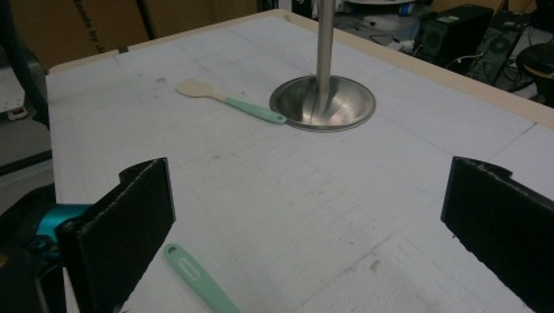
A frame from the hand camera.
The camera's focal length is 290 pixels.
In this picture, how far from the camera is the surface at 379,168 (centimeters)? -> 29.8 cm
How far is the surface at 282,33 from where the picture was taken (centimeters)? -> 61.2 cm
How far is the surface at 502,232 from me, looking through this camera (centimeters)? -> 6.8 cm
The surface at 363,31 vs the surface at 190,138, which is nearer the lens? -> the surface at 190,138
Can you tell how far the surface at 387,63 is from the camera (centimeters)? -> 48.0 cm
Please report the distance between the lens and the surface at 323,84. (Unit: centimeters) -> 38.5 cm
